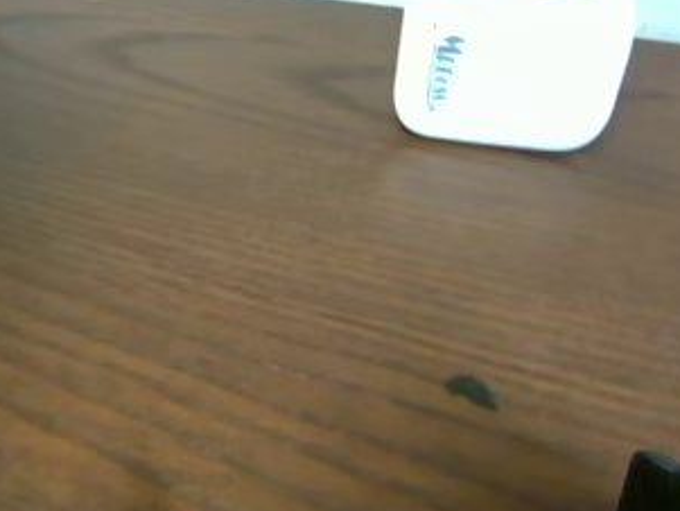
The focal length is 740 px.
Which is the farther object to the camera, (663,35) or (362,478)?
(663,35)

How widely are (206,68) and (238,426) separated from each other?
223 millimetres

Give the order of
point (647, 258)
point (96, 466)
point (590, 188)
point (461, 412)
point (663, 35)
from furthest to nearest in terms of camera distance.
point (663, 35) → point (590, 188) → point (647, 258) → point (461, 412) → point (96, 466)

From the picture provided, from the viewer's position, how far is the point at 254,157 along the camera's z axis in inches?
12.26

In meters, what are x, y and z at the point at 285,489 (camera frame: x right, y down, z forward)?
(-0.015, 0.062, 0.192)

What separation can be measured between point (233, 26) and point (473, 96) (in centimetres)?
16.2

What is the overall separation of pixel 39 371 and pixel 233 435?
6.4 centimetres

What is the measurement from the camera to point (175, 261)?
25.7 cm

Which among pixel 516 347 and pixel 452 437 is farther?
pixel 516 347

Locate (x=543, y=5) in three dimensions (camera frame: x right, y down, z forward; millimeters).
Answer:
(78, -97, 300)

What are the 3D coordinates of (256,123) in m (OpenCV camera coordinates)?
(-0.039, -0.060, 0.333)

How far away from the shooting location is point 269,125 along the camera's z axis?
33.2cm

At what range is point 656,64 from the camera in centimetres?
40.2

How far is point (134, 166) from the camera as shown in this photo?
299 millimetres

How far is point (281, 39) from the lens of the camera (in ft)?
1.317

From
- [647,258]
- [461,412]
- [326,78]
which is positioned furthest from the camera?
[326,78]

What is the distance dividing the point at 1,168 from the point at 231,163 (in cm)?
9.7

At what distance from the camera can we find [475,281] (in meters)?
0.263

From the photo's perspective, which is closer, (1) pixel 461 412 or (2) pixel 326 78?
(1) pixel 461 412

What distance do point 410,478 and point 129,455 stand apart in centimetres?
7.6

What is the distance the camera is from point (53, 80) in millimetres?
351

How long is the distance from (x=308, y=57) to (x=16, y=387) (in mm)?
242

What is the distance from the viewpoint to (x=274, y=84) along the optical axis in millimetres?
360
